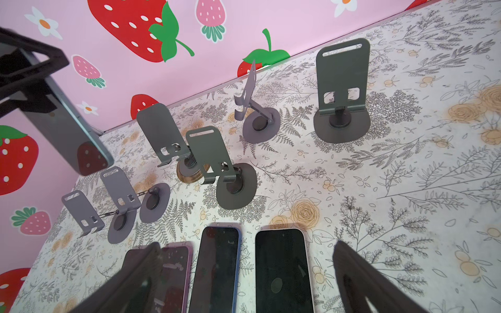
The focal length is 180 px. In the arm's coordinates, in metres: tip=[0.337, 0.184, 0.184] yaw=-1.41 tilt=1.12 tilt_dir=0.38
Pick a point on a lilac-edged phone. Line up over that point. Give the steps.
Lilac-edged phone: pixel (171, 292)
Where the gripper would land: (301, 269)
Error right in the image ≈ -0.202 m
Error up in the image ≈ -0.023 m
Image right, in the arm's axes = (cos(yaw), sin(yaw)) = (cos(-1.41), sin(-1.41)) = (0.160, -0.987)
Image up, in the arm's axes = (-sin(yaw), cos(yaw)) = (0.987, 0.160)
Move = error right × image right + error up × image up = -0.202 × (0.160, -0.987) + (-0.023) × (0.987, 0.160) = (-0.055, 0.196) m
Target = tip + move = (0.337, 0.184) + (-0.055, 0.196) = (0.282, 0.380) m
Length of the move = √((-0.055)² + 0.196²) = 0.204 m
Already lined up (within 0.02 m)? 0.204 ≥ 0.02, so no
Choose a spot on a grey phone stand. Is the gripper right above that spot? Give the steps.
Grey phone stand: pixel (341, 119)
Where the gripper would land: (301, 269)
Error right in the image ≈ 0.102 m
Error up in the image ≈ 0.193 m
Image right, in the arm's axes = (cos(yaw), sin(yaw)) = (cos(-1.41), sin(-1.41)) = (0.160, -0.987)
Image up, in the arm's axes = (-sin(yaw), cos(yaw)) = (0.987, 0.160)
Move = error right × image right + error up × image up = 0.102 × (0.160, -0.987) + 0.193 × (0.987, 0.160) = (0.207, -0.070) m
Target = tip + move = (0.337, 0.184) + (0.207, -0.070) = (0.544, 0.114) m
Length of the move = √(0.207² + (-0.070)²) = 0.219 m
Lined up (within 0.02 m)? 0.219 ≥ 0.02, so no
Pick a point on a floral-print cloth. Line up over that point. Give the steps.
Floral-print cloth: pixel (397, 192)
Where the gripper would land: (301, 269)
Error right in the image ≈ 0.131 m
Error up in the image ≈ 0.072 m
Image right, in the arm's axes = (cos(yaw), sin(yaw)) = (cos(-1.41), sin(-1.41)) = (0.160, -0.987)
Image up, in the arm's axes = (-sin(yaw), cos(yaw)) = (0.987, 0.160)
Move = error right × image right + error up × image up = 0.131 × (0.160, -0.987) + 0.072 × (0.987, 0.160) = (0.092, -0.118) m
Target = tip + move = (0.337, 0.184) + (0.092, -0.118) = (0.429, 0.066) m
Length of the move = √(0.092² + (-0.118)²) = 0.150 m
Already lined up (within 0.02 m)? 0.150 ≥ 0.02, so no
